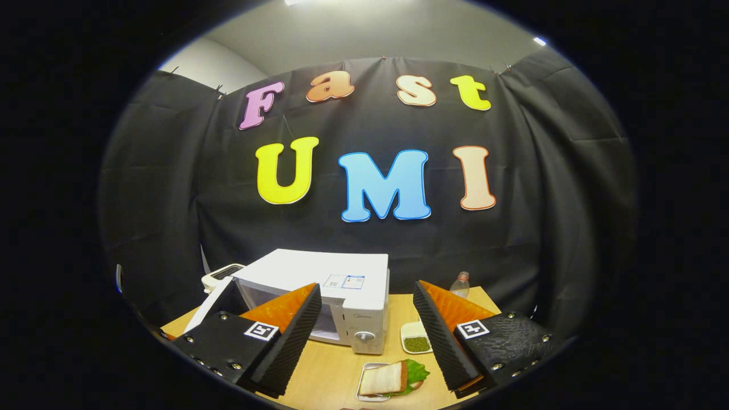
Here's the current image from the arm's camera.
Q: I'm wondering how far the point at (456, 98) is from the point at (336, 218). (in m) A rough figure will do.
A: 0.83
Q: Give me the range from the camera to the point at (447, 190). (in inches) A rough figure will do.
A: 26
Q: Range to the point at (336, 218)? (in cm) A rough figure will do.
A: 70
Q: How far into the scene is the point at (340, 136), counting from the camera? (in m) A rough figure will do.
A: 0.68
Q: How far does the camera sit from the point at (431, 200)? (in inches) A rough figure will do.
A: 26
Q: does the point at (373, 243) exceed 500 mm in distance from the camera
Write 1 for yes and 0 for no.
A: 1
